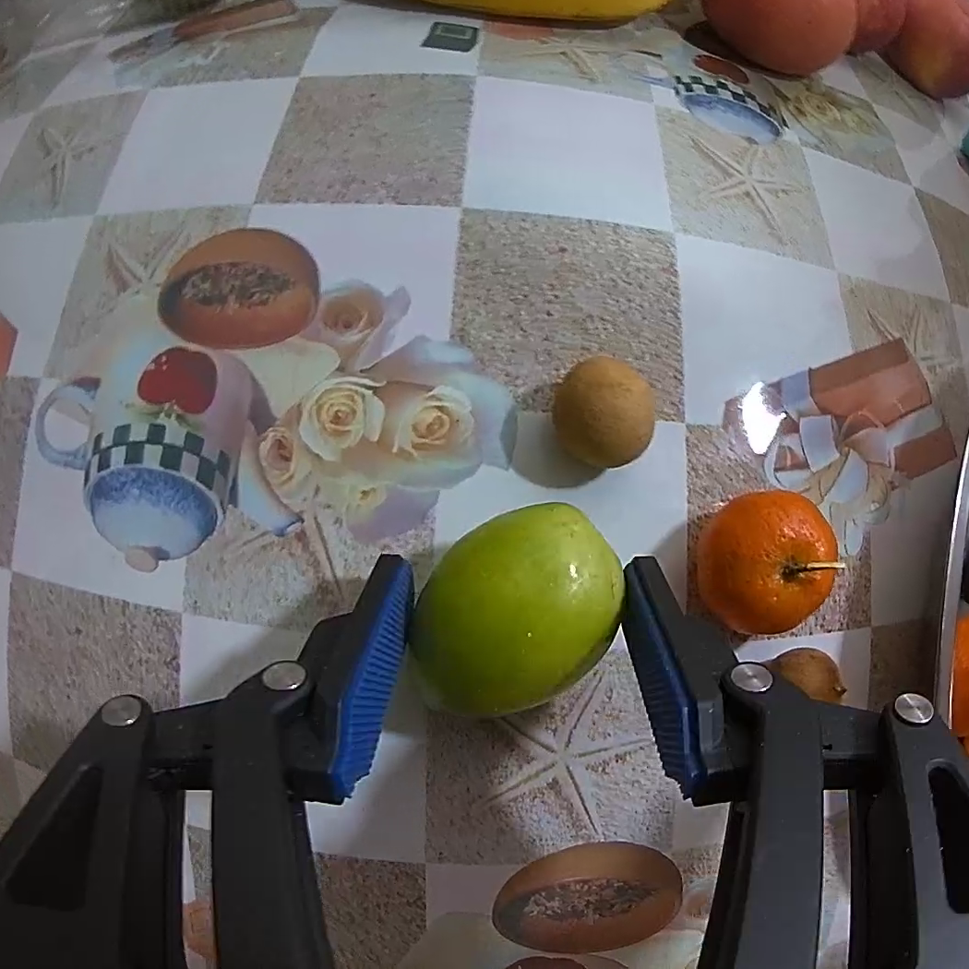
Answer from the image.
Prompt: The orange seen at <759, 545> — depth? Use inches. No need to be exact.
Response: 5 in

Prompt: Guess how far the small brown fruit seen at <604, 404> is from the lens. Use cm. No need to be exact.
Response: 13 cm

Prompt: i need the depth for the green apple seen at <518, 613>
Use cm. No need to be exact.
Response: 10 cm

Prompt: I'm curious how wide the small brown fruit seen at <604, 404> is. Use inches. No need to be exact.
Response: 1 in

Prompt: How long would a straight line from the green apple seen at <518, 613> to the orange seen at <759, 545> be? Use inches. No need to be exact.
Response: 2 in

